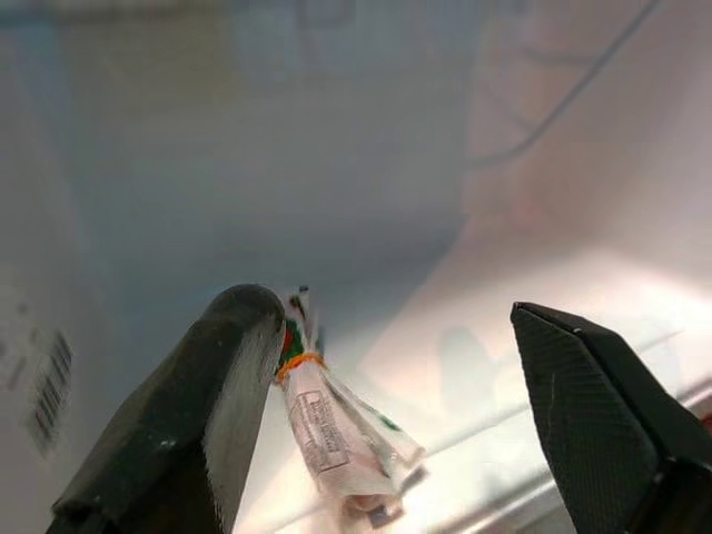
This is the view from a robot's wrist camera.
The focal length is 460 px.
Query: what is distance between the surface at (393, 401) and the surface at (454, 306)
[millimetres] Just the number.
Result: 84
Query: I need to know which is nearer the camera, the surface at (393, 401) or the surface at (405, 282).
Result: surface at (393, 401)
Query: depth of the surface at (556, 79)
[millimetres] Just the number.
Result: 318
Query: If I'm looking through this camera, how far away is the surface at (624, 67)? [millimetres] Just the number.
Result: 276
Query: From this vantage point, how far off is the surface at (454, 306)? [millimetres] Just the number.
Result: 281
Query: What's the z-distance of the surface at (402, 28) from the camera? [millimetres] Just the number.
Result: 280
